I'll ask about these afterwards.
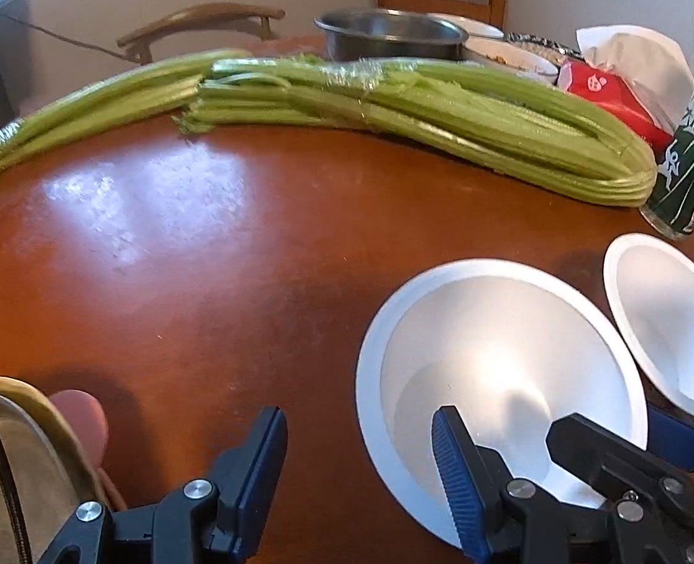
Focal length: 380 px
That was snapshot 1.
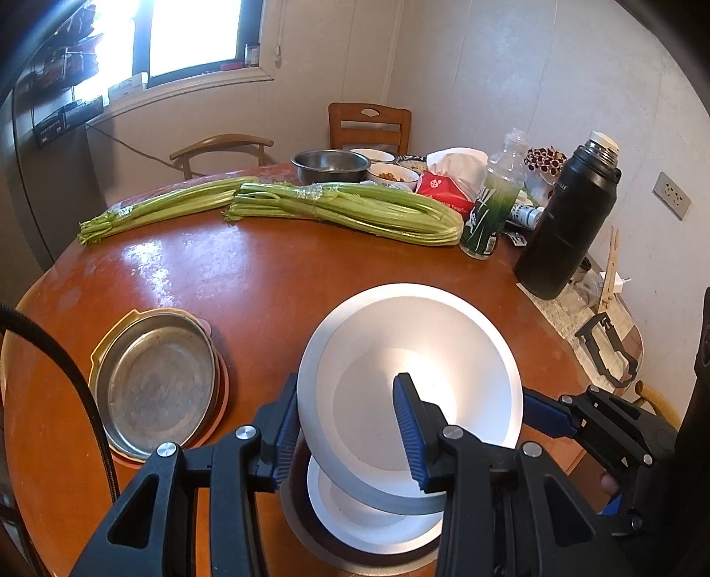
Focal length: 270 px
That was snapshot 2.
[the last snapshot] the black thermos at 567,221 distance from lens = 0.290 m
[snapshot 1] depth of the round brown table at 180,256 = 0.209 m
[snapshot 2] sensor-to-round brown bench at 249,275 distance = 0.340 m
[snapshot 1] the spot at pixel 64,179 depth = 0.264 m
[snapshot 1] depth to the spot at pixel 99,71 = 0.864 m
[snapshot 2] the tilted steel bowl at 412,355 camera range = 0.155 m
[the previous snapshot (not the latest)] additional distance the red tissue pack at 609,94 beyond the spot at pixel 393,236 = 0.039 m
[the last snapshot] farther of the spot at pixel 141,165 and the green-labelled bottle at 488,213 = the spot at pixel 141,165
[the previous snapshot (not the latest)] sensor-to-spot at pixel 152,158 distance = 0.274 m
